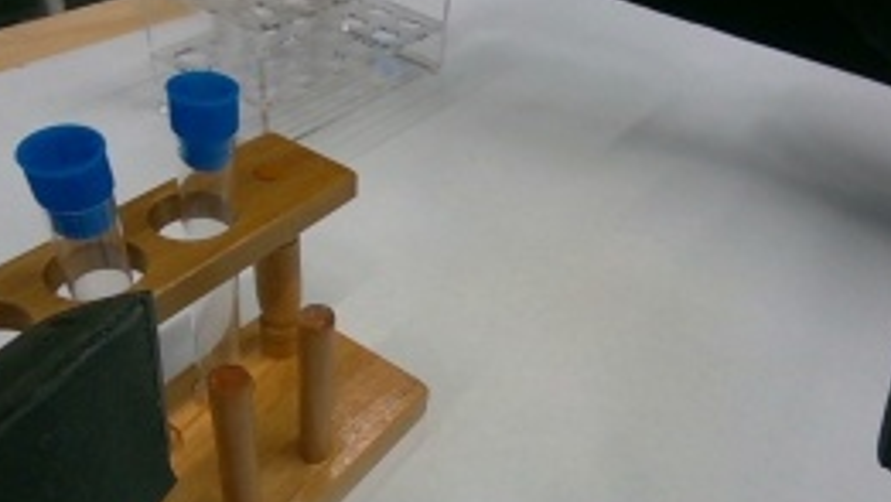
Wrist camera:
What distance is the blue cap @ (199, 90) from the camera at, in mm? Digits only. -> 169
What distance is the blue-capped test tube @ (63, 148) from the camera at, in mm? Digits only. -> 146
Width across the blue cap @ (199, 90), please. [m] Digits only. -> 0.014
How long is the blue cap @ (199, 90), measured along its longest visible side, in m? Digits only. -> 0.022
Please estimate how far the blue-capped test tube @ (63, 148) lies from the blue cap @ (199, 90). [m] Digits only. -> 0.035
